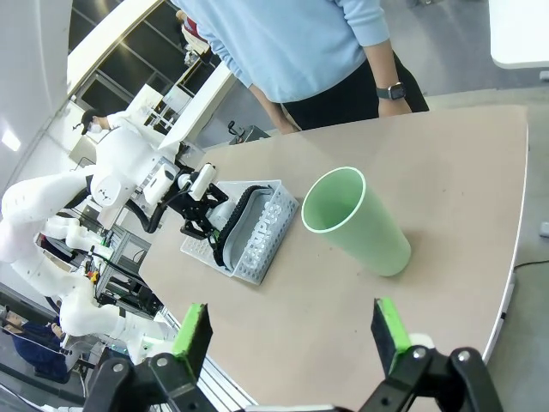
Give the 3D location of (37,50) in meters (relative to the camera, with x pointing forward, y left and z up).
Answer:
(2.137, 2.436, 1.640)

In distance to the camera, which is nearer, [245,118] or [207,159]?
[207,159]

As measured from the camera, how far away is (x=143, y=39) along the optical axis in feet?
16.18

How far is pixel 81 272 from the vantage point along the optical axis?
2.50 metres

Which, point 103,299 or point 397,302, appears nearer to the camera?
point 397,302

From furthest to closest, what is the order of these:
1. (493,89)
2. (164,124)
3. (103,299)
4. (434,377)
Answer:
(164,124) → (103,299) → (493,89) → (434,377)

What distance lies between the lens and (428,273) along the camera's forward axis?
374mm

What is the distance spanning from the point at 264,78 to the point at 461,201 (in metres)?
0.56

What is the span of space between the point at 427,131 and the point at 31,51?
3426 millimetres

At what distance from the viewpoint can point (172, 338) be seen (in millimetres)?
964

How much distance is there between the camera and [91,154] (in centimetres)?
490.2

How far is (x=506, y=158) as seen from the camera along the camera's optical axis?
1.177 ft

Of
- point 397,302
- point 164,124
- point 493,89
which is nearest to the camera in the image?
point 397,302

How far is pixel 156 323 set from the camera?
39.71 inches

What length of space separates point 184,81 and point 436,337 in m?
5.97

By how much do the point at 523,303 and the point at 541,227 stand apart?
0.30m

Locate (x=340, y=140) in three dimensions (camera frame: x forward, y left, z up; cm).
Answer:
(65.7, -13.3, 15.8)

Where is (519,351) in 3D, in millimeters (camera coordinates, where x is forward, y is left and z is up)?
(768, -833, -480)

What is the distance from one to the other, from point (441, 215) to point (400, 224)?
0.07m

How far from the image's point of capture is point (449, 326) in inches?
12.57

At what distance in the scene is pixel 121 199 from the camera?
600 millimetres

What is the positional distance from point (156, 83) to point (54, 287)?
5520 mm

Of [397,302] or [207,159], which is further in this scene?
[207,159]
